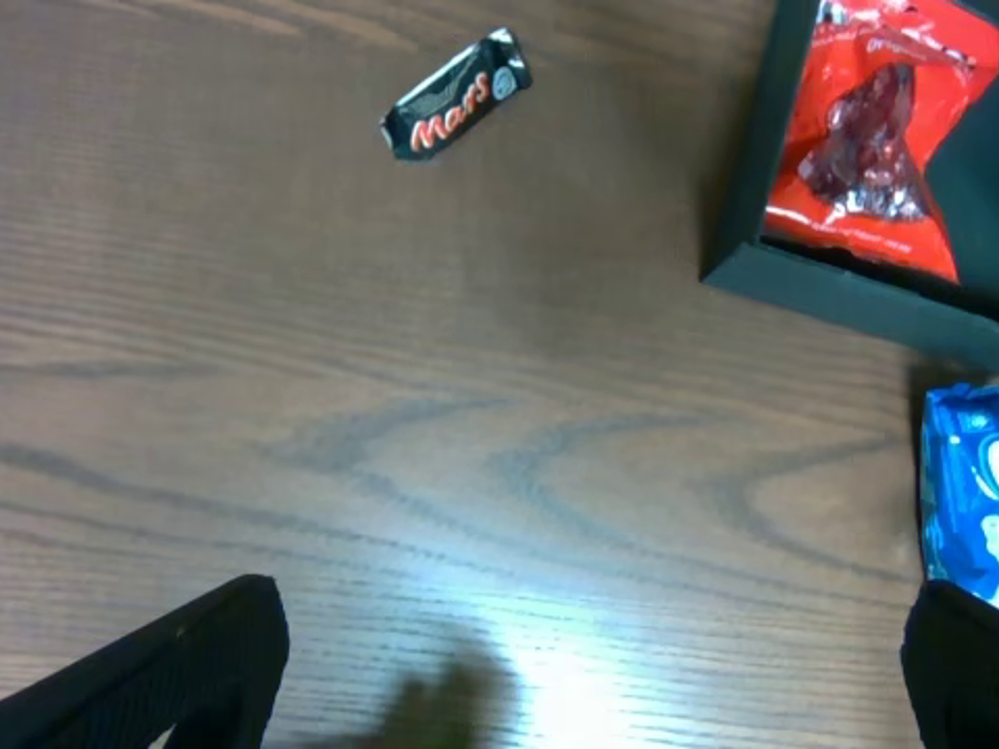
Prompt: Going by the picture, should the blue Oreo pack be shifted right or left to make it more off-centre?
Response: right

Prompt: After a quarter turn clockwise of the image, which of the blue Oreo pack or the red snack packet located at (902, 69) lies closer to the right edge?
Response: the red snack packet

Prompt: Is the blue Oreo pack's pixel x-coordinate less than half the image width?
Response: no

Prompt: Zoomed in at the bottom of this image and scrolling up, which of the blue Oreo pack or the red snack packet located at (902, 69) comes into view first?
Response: the blue Oreo pack

